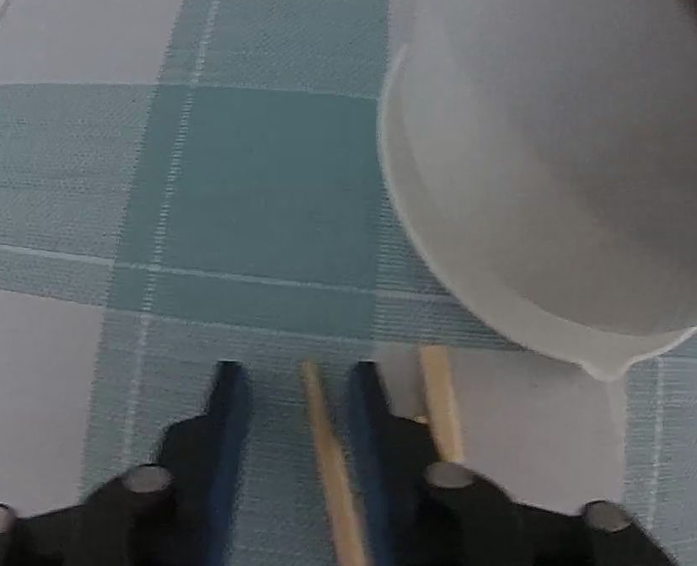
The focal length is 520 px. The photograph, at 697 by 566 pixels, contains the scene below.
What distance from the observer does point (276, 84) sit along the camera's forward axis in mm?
149

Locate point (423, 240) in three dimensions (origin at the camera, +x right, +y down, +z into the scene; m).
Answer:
(0.018, -0.010, 0.125)

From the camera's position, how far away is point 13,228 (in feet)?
0.432

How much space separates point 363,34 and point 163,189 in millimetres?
81

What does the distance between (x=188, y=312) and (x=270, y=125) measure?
59 millimetres

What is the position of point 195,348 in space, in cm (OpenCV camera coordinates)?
(-3.9, 1.7, 12.9)

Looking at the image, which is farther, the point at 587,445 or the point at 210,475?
the point at 587,445

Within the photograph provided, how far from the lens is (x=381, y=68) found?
15.3cm

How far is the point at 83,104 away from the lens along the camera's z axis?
143mm

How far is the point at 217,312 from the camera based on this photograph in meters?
0.132

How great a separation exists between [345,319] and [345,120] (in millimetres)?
58

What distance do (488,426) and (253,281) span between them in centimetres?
7.2

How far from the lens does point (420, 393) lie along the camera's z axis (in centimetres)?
13.0

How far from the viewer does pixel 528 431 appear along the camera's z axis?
5.08 inches

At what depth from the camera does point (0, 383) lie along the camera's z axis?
0.121 metres

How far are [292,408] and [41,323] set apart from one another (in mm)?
73

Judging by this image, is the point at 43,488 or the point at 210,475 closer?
the point at 210,475

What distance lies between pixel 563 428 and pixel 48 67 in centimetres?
19.7

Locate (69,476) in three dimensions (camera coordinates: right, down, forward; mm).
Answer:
(-73, 53, 117)

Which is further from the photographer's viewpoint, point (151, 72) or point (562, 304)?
point (151, 72)

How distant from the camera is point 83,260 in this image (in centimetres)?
13.2

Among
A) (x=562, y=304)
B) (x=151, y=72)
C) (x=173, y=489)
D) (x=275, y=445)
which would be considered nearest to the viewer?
(x=173, y=489)

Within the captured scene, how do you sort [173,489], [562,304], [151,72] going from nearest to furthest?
[173,489]
[562,304]
[151,72]
